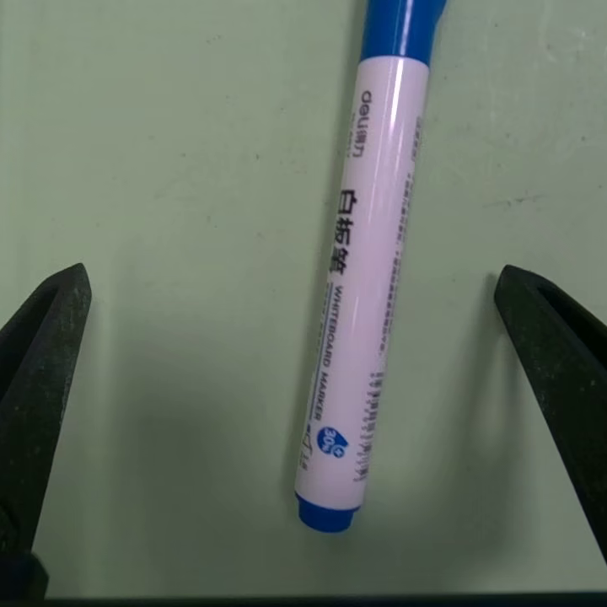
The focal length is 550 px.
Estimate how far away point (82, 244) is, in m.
0.139
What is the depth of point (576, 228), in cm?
11.7
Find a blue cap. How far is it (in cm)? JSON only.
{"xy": [400, 29], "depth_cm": 11.0}
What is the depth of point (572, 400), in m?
0.092
